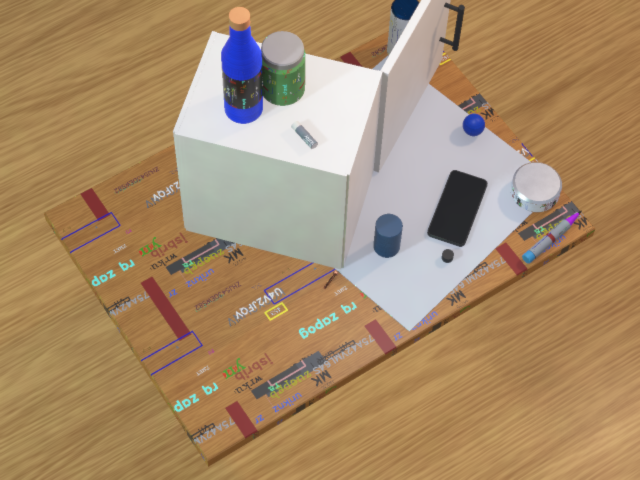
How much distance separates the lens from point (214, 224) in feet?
8.410

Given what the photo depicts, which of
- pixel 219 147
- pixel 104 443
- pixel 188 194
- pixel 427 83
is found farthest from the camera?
pixel 104 443

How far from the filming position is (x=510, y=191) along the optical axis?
2.658 m

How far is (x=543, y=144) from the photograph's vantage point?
3.639m

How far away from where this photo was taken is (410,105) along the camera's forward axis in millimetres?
2687

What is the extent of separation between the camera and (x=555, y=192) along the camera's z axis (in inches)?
103.06

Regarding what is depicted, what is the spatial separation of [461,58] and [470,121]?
110.4cm

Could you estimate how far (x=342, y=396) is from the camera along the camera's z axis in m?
3.311

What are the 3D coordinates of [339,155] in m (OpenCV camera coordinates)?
(0.030, -0.128, 2.336)

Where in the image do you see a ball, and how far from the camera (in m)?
(473, 125), 2.681 m

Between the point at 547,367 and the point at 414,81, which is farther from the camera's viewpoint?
the point at 547,367

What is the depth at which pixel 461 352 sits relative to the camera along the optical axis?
3.368 metres

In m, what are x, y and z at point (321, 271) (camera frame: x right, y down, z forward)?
(0.003, 0.053, 2.577)

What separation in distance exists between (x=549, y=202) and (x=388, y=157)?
29.2 cm

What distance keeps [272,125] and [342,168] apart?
0.432ft

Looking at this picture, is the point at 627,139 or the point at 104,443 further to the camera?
the point at 627,139

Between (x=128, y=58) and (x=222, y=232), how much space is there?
1274 mm

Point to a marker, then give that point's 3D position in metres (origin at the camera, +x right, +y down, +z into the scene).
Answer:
(549, 238), at (0.387, -0.003, 2.594)

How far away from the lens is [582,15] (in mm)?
3829
